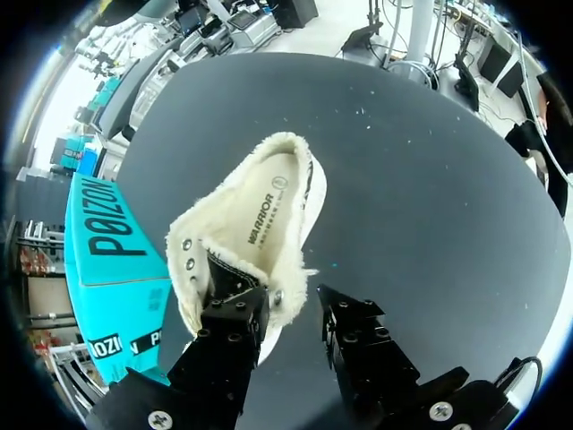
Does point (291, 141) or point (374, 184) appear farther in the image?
point (374, 184)

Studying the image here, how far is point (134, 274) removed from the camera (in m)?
0.17

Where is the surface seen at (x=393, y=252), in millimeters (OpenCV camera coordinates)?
(98, 30, 163)

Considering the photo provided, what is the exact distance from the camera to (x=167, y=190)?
0.857ft

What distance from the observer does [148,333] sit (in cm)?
20.8

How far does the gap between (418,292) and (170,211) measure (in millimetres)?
345

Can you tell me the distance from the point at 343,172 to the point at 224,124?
188 mm

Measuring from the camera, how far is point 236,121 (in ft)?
0.77

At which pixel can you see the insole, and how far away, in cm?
(269,202), 17.5 cm

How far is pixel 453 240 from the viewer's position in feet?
0.47

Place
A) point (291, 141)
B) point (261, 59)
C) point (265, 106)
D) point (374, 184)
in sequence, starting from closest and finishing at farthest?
point (291, 141) < point (374, 184) < point (265, 106) < point (261, 59)

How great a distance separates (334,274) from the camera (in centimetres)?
17.7

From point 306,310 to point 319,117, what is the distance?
21.6 cm

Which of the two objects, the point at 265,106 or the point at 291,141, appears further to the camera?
the point at 265,106

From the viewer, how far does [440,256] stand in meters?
0.15

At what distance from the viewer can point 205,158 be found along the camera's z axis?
0.795 feet

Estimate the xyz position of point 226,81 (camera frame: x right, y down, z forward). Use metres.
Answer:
(-0.121, -0.255, 0.261)

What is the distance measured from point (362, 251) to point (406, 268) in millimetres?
50
